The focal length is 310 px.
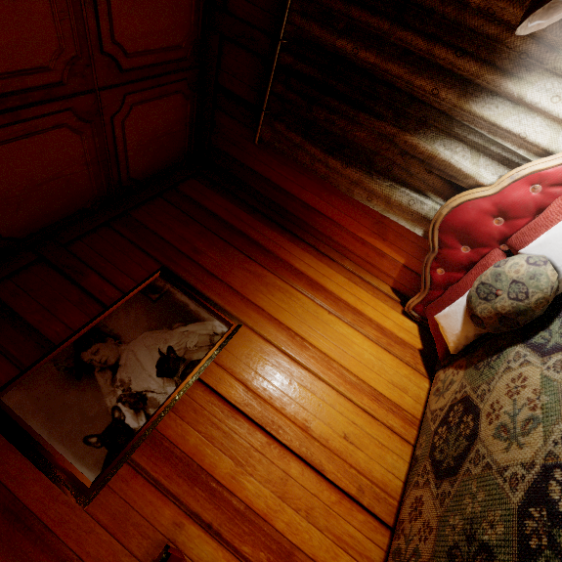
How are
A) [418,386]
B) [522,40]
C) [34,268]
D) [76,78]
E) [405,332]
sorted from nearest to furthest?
1. [522,40]
2. [76,78]
3. [34,268]
4. [418,386]
5. [405,332]

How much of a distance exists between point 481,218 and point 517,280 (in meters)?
0.47

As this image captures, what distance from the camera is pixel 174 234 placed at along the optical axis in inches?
85.8

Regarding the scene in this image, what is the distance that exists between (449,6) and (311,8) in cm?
65

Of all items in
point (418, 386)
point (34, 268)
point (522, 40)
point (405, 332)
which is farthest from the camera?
point (405, 332)

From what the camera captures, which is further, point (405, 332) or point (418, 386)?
point (405, 332)

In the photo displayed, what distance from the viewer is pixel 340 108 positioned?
1.74 meters

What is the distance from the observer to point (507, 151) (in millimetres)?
1530

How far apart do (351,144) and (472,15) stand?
0.77 m

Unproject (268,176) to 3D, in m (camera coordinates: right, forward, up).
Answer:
(-0.10, 2.43, 0.82)

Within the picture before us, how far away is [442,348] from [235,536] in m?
1.48

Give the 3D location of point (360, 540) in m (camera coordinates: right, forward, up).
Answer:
(0.36, 1.45, -1.17)

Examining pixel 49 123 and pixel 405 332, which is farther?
pixel 405 332

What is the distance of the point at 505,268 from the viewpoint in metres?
1.41

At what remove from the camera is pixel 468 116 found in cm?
148

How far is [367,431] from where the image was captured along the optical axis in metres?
1.75

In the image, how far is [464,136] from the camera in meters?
1.57

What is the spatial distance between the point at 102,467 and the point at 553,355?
1.85 meters

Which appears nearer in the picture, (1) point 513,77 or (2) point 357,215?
(1) point 513,77

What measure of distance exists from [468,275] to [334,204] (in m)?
0.98

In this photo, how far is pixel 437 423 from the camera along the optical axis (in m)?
1.63

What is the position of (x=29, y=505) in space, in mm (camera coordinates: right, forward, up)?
(-959, 1217, -856)

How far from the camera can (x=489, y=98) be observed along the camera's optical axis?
1427 millimetres
